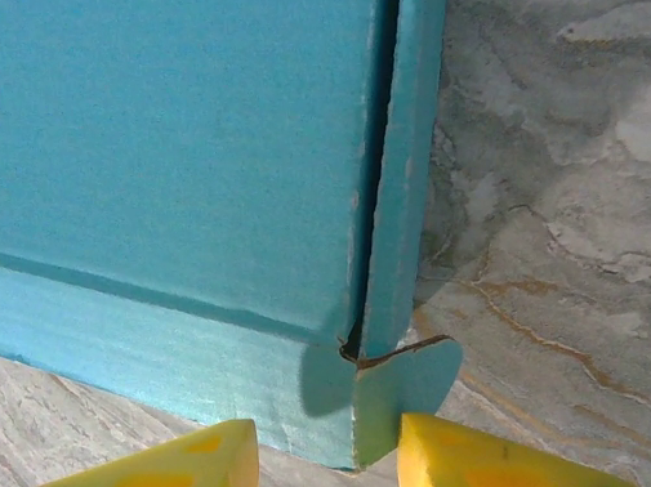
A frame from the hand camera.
Q1. Shift the hand to face the box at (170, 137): how much over and up or down in cm?
A1. left by 3.2 centimeters / up by 4.9 centimeters

Q2. The box: still ahead of the fingertips after they advance 6 centimeters in the direction they face? Return a boolean.
A2. false

